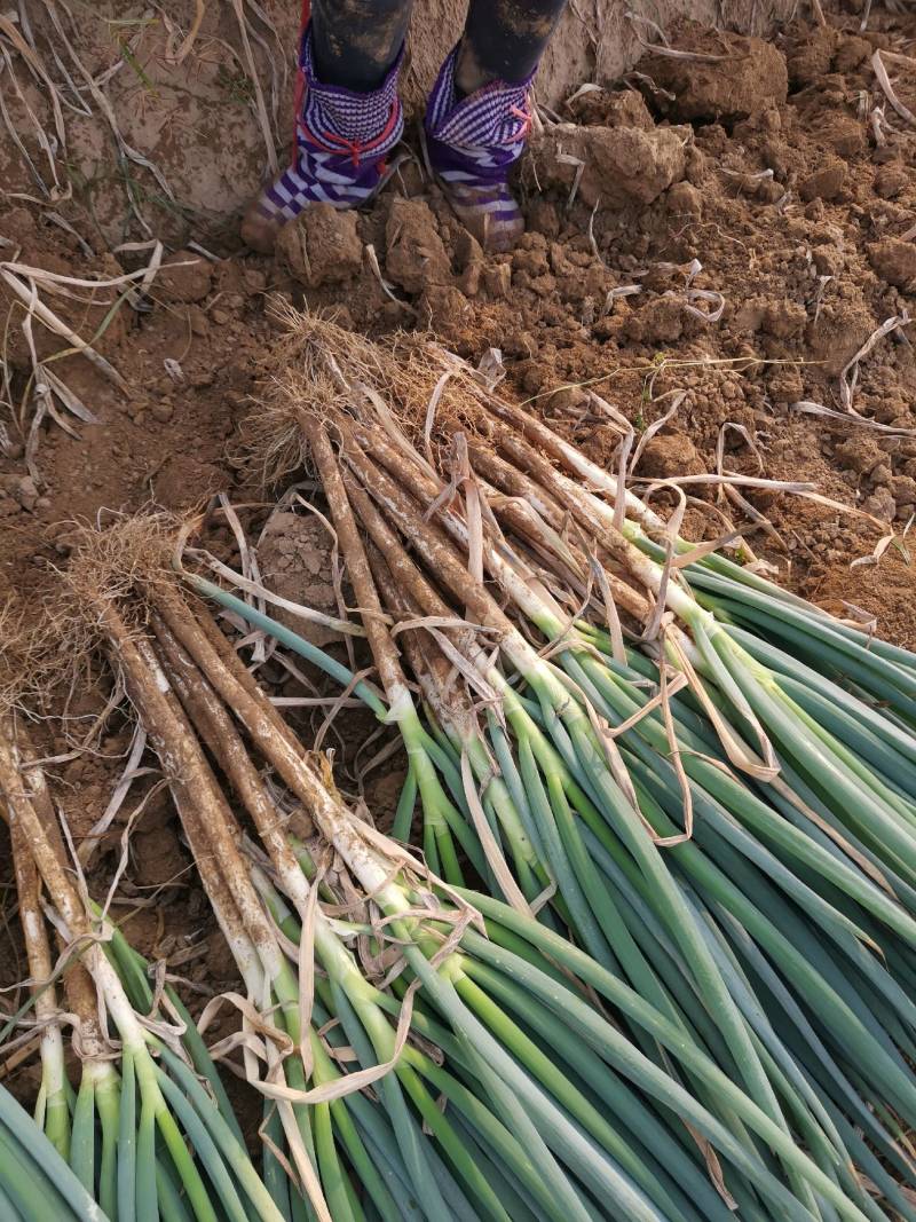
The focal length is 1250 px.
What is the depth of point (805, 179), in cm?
139.7
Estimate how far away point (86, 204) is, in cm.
128.4
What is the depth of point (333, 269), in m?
1.289
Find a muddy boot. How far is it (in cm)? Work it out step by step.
Location: (330, 150)
Endpoints: (257, 249), (401, 53)
Size in pixels = √((401 - 257)² + (249 - 53)²) = 243 px
Real size ≈ 25.0 cm
Distance from the camera = focal length × real size / size in pixels = 1250 × 25.0 / 243 = 128.6 cm
